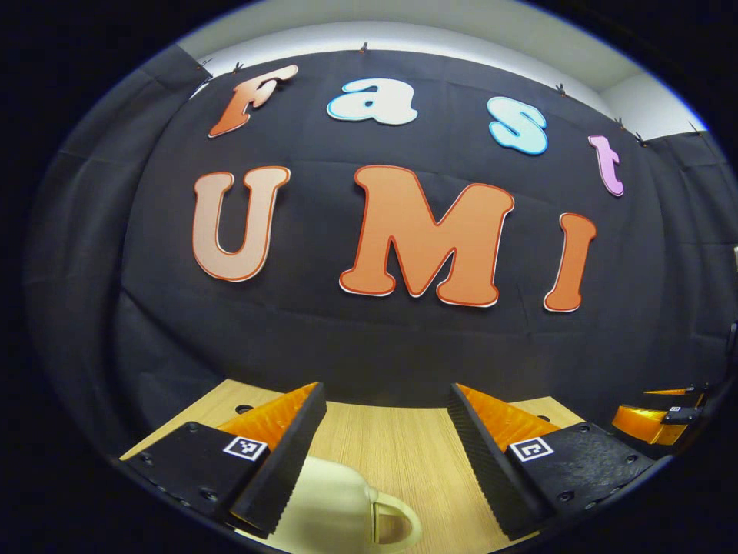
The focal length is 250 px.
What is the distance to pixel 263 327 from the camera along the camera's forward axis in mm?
553

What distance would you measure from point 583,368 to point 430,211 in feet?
2.449

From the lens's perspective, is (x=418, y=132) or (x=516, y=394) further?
(x=516, y=394)

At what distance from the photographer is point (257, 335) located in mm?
560

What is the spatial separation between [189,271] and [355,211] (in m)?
0.485

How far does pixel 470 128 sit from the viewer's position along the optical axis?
44.7 cm

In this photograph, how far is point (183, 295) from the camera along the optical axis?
55.3 centimetres

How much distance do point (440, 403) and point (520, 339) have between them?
0.950 ft

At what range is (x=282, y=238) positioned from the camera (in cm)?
50.9

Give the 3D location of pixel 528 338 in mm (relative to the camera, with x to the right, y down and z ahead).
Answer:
(402, 178, 510)

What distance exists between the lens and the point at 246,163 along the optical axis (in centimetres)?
50.0

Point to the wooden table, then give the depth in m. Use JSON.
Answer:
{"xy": [397, 446], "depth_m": 0.479}

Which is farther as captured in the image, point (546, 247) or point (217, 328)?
point (217, 328)

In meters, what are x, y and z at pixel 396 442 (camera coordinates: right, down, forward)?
(0.060, 0.483, 0.495)

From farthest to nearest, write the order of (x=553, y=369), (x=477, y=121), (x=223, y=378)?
(x=223, y=378)
(x=553, y=369)
(x=477, y=121)

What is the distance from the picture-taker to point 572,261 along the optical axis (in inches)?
18.69

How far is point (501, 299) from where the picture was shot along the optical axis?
0.501 metres

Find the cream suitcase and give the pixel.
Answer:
(327, 512)

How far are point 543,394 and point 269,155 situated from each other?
1.083m
